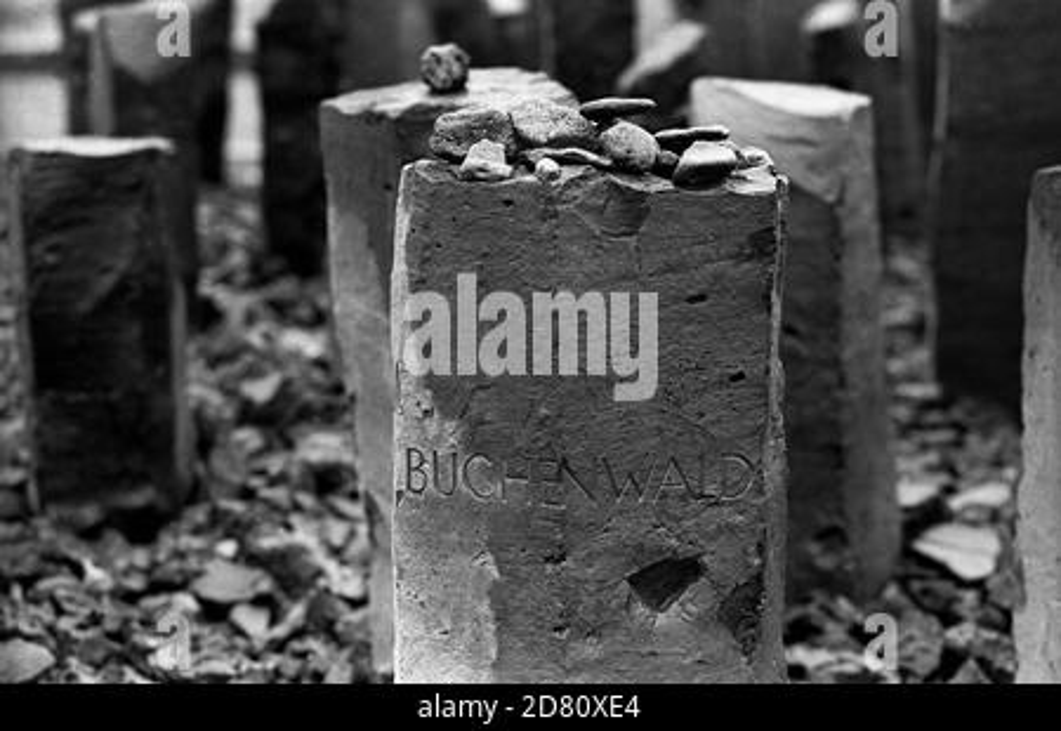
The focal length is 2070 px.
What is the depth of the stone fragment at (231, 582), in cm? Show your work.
Edges: (197, 576), (268, 592)
Actual span ~ 18.6 cm
Span in the image = sqrt((268 - 197)**2 + (592 - 576)**2) = 73 px
Depth = focal length * actual span / span in the image = 2070 * 18.6 / 73 = 527.4 cm
